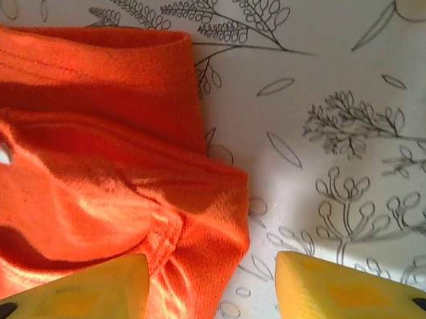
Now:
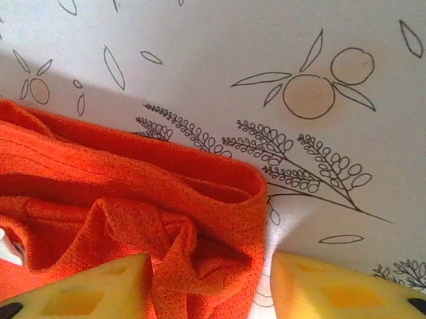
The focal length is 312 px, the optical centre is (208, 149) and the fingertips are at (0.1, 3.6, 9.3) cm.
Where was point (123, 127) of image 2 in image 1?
[80, 23]
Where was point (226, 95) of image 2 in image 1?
out of view
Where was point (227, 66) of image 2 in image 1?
out of view
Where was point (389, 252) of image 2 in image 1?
[318, 88]
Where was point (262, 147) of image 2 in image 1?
[194, 7]
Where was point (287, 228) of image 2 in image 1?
[228, 88]
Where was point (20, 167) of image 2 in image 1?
out of view
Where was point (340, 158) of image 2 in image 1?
out of view
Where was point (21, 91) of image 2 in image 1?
out of view
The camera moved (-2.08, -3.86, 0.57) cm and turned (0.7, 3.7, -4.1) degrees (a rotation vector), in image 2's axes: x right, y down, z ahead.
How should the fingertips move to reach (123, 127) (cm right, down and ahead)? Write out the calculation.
Match in image 1: (80, 23)
Lens distortion: small
Without the rotation = (80, 23) rotated by (-0.7, -3.7, 4.1) degrees = (66, 14)
Parallax in y = 14 - 127 = -113 px
Pixels from centre = 14 - 149 = -135 px
Depth = (focal length * move down - pixels from centre * move ahead) / parallax = (312 * (-3.86) - (-135) * 0.57) / (-113) = (-1204.32 - (-76.95)) / (-113) = -1127.37 / (-113) = 10.0 cm
Right of the camera = (x - centre x) * depth / focal length = (123 - 208) * 10.0 / 312 = -2.7 cm
Down from the camera = (y - centre y) * depth / focal length = (127 - 149) * 10.0 / 312 = -0.7 cm
From the fingertips = (right, down, depth) - fingertips = (-2.7, -0.7, 10.0) - (0.1, 3.6, 9.3) = (-2.8, -4.3, 0.7) cm
Would the fingertips close on that exact spot? no
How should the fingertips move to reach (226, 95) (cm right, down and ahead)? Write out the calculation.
Match in image 1: out of view, so can't triangulate
Depth by eye ≈ 8.0 cm
Right of the camera = (x - centre x) * depth / focal length = (226 - 208) * 8.0 / 312 = 0.5 cm
Down from the camera = (y - centre y) * depth / focal length = (95 - 149) * 8.0 / 312 = -1.4 cm
From the fingertips = (right, down, depth) - fingertips = (0.5, -1.4, 8.0) - (0.1, 3.6, 9.3) = (0.4, -5.0, -1.3) cm
Would the fingertips close on that exact spot? no
